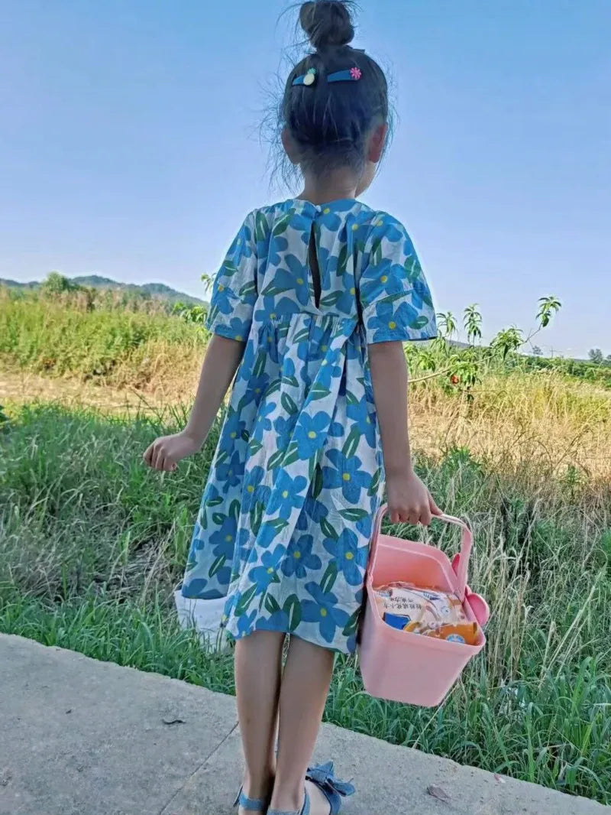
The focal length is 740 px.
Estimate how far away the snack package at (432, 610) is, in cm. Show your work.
Edges: (376, 602), (478, 625)
Actual span: about 17.7 cm
Apparent span = sqrt((478 - 376)^2 + (625 - 602)^2) = 105 px
Depth = focal length * actual span / apparent span = 740 * 17.7 / 105 = 124.7 cm
